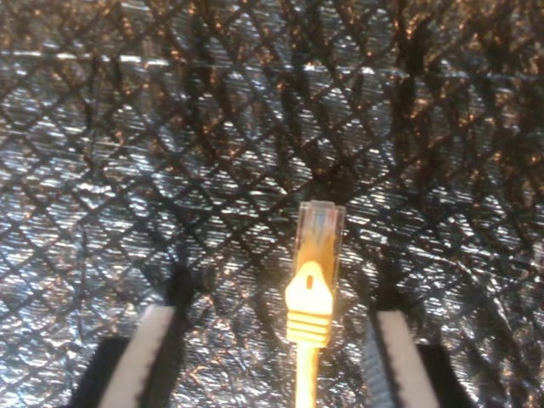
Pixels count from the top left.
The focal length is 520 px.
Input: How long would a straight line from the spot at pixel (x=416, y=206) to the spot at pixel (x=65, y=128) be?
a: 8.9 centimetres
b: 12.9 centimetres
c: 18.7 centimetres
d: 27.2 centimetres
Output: a: 8.9 centimetres
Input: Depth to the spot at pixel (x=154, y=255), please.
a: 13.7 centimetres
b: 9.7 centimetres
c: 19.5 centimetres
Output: a: 13.7 centimetres
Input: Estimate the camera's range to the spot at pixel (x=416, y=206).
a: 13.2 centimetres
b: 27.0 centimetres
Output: a: 13.2 centimetres
